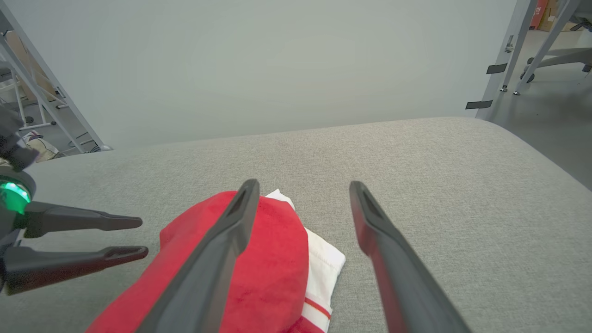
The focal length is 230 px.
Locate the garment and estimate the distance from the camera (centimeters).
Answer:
(273, 259), 16.5 centimeters

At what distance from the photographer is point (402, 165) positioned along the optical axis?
0.32m

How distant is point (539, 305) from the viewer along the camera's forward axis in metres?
0.17

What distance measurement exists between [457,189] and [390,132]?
0.522ft

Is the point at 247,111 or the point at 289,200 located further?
the point at 247,111

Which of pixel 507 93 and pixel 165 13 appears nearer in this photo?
pixel 165 13

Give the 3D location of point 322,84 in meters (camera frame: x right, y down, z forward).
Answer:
(0.069, -0.210, 0.585)

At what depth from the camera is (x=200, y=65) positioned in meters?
0.57

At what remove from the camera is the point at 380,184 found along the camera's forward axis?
0.29 metres

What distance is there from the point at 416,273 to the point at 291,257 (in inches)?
4.71

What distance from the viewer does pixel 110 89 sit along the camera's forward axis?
2.073ft

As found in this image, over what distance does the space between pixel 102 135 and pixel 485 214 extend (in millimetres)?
1003

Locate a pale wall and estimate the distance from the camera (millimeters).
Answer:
(278, 70), 568 millimeters

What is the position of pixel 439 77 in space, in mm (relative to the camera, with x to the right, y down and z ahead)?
(358, -221, 557)

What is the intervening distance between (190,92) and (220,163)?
0.36 meters

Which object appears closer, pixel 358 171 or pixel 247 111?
pixel 358 171

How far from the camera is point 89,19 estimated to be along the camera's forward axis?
1.686 feet

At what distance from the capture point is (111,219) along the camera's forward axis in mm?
203

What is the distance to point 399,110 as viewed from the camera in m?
0.62
